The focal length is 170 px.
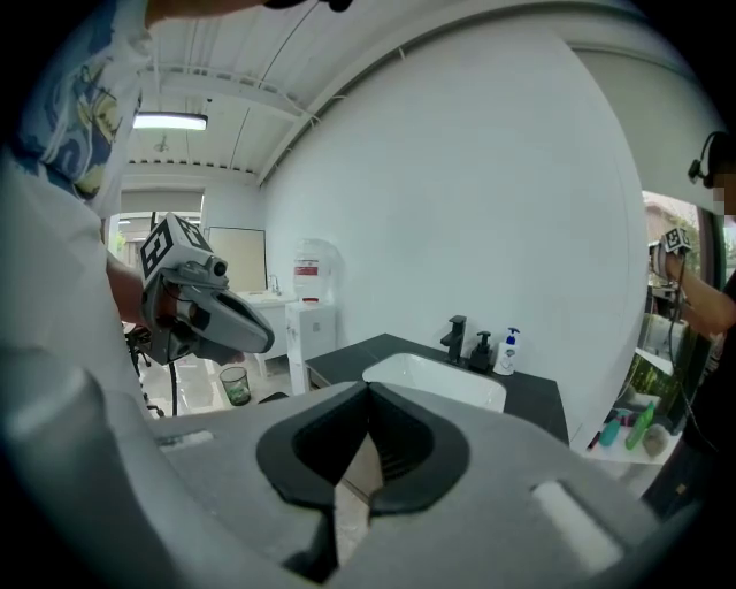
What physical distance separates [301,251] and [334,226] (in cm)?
31.8

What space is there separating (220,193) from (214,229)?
32.06 inches

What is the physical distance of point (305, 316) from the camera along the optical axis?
42.15 inches

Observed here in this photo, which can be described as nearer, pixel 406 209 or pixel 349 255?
pixel 406 209

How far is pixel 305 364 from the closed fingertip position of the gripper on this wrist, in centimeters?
58.4

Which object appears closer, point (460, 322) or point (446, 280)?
point (460, 322)

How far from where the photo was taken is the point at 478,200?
56.7cm

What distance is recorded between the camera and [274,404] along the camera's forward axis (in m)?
0.07

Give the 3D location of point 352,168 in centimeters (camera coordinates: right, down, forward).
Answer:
(-11.7, -89.0, 105.9)

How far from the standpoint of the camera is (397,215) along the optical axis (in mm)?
846

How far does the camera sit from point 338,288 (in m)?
1.22

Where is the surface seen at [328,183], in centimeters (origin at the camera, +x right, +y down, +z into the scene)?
(-33.7, -92.0, 126.9)

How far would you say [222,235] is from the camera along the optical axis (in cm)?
209.0

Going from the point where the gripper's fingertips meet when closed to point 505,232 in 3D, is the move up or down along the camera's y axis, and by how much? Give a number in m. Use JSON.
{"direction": "up", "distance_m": 0.278}

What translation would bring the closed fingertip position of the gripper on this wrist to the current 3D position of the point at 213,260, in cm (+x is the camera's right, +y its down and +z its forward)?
(-18.4, -9.5, 6.1)

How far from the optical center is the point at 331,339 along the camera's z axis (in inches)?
48.49

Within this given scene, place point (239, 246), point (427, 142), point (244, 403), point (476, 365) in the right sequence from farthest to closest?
1. point (239, 246)
2. point (244, 403)
3. point (427, 142)
4. point (476, 365)

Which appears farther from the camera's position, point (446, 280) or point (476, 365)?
point (446, 280)

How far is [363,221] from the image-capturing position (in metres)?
1.01

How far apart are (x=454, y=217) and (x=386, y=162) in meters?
0.55

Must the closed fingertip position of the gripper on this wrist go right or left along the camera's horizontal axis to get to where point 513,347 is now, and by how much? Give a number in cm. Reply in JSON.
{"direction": "right", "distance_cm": 49.0}

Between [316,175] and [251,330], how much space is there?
5.708ft

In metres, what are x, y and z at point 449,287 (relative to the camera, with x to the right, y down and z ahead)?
(0.337, -0.032, 0.689)

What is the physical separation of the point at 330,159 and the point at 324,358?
1.54 m

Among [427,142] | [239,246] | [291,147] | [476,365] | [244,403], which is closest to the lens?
[476,365]

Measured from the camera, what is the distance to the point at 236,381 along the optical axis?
42.03 inches

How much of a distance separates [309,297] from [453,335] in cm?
91.7
